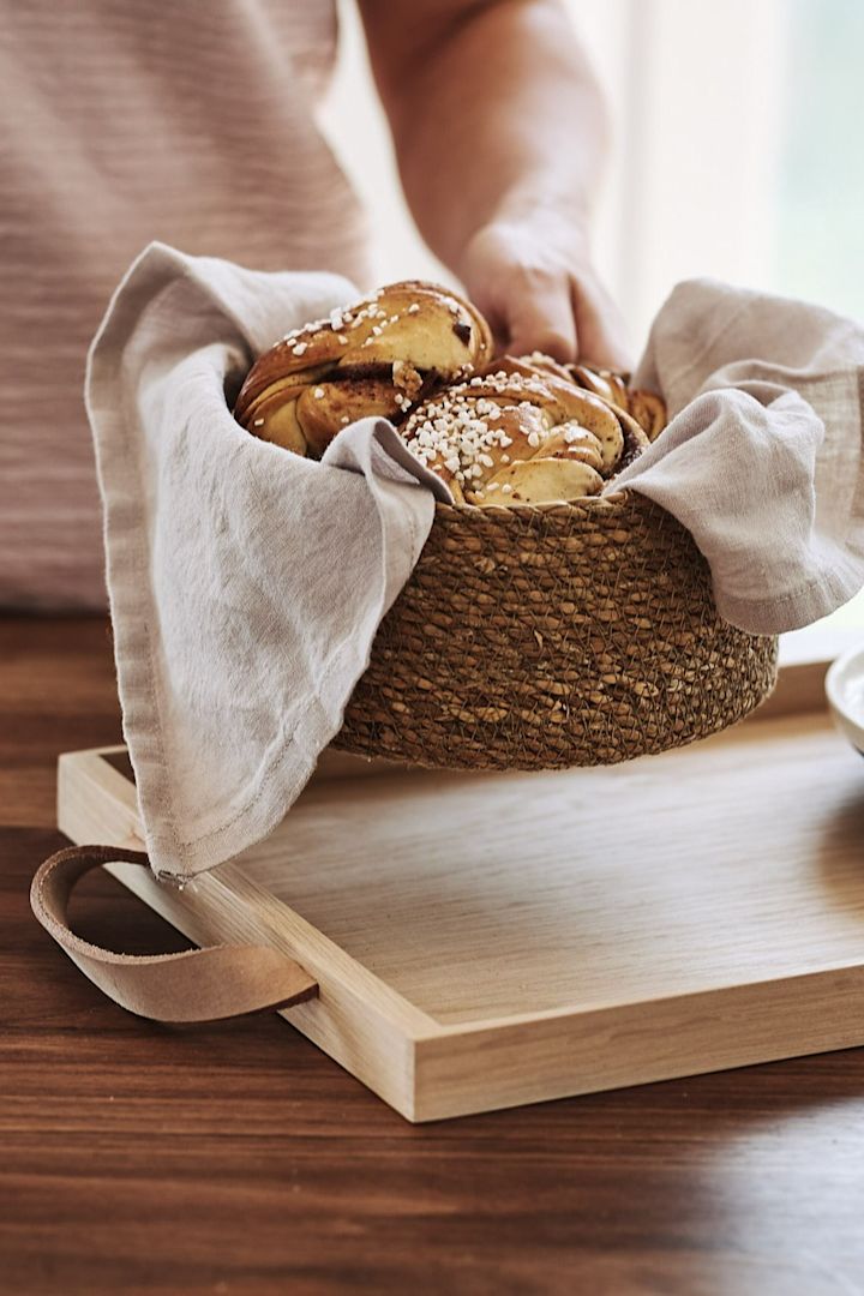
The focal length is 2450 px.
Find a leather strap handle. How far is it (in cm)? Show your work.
Position in the image: (165, 973)
Endpoints: (30, 893), (299, 1002)
Span in pixels = √((299 − 30)² + (1002 − 893)²) = 290 px
Real span ≈ 11.1 cm
Depth = focal length × real span / span in pixels = 2450 × 11.1 / 290 = 93.8 cm
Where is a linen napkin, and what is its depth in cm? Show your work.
Position in the image: (232, 555)
Endpoints: (222, 264), (247, 845)
Span in pixels = √((247 − 222)² + (845 − 264)²) = 582 px
Real span ≈ 23.3 cm
Depth = focal length × real span / span in pixels = 2450 × 23.3 / 582 = 98.1 cm
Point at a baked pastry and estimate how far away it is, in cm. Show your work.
Position in the image: (361, 366)
Endpoints: (238, 420), (478, 313)
Span in pixels = √((478 − 238)² + (420 − 313)²) = 263 px
Real span ≈ 11.1 cm
Depth = focal length × real span / span in pixels = 2450 × 11.1 / 263 = 103.4 cm
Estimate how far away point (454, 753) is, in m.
0.969
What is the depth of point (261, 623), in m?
0.963
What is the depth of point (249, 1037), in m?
0.935
